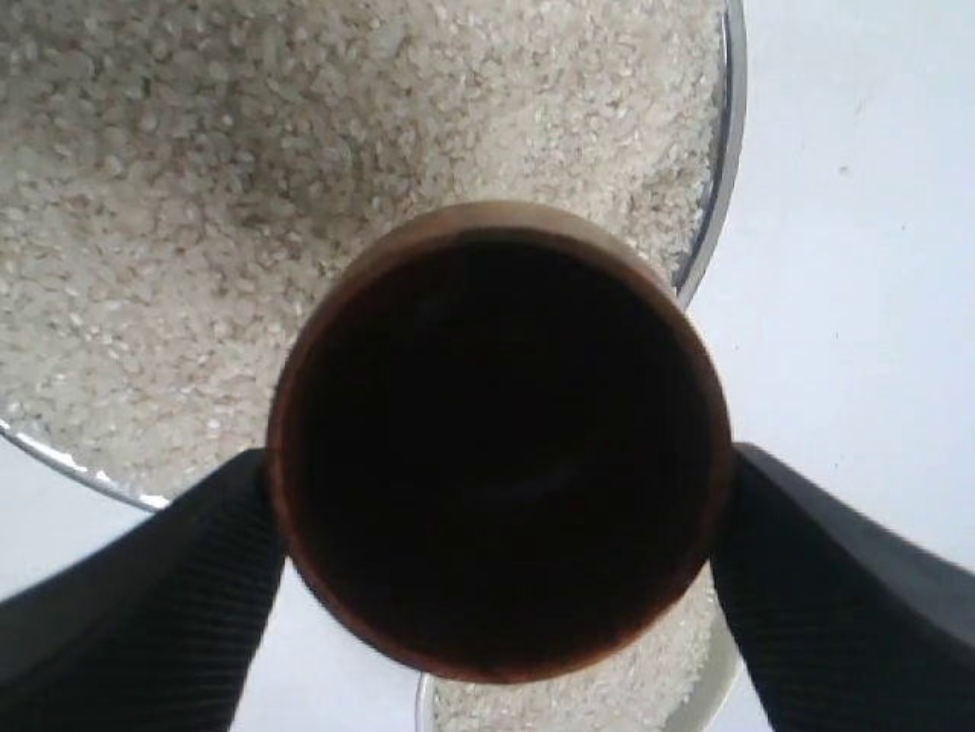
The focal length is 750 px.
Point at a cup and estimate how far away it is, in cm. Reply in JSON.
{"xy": [498, 435], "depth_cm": 16.5}
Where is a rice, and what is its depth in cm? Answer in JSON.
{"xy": [204, 153], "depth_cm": 17.6}
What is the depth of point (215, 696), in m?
0.09
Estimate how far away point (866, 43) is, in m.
0.30
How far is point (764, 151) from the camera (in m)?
0.29
